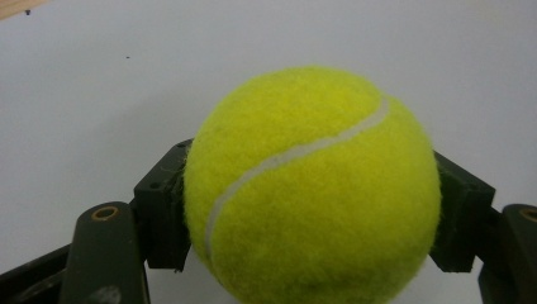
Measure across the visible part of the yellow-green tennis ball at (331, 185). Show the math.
Physical size ≈ 6.3 cm
Edge pixels: (184, 185), (438, 185)
Apparent size = 438 - 184 = 254 px
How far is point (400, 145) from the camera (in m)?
0.062
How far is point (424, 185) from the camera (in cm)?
6.4
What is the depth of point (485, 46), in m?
0.194
